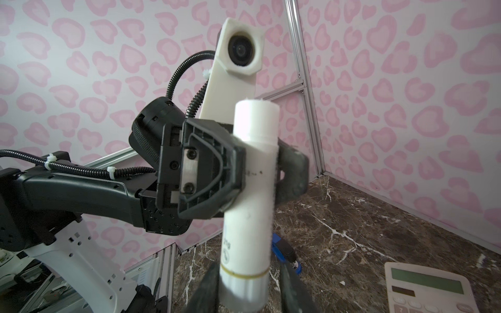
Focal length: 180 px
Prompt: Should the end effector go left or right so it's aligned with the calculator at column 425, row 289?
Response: right

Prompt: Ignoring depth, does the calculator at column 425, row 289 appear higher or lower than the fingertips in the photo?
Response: lower

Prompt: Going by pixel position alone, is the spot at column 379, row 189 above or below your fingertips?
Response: above

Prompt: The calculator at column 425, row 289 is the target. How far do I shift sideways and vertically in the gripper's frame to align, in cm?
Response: right: 33.0 and down: 26.4

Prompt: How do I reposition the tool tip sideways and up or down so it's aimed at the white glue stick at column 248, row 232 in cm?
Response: right: 0.1 and up: 2.4

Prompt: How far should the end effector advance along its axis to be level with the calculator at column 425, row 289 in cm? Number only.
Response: 12.1

